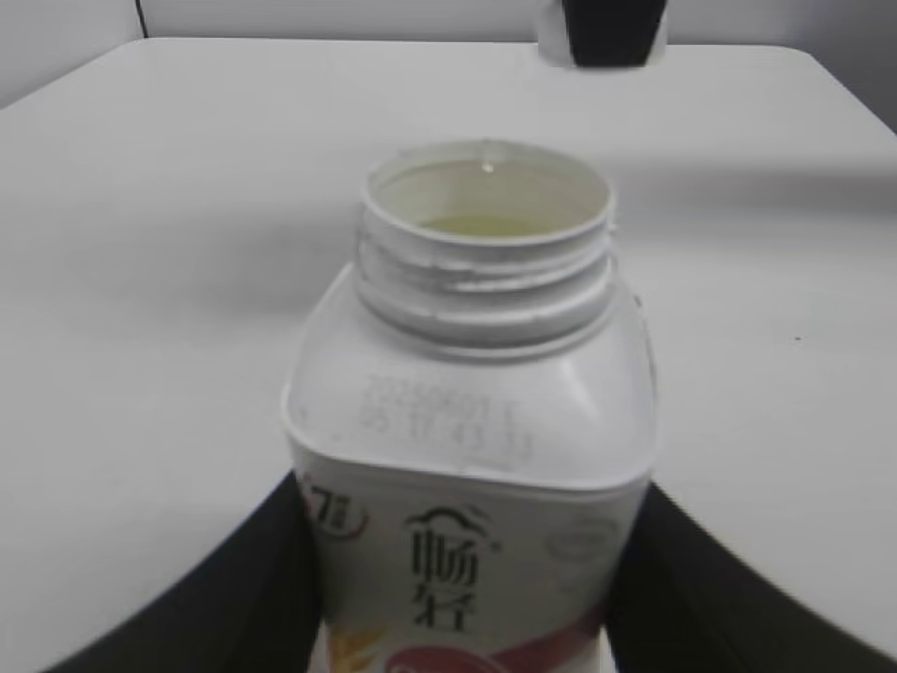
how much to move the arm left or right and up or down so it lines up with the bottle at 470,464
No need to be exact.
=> Right by 0 millimetres, up by 27 millimetres.
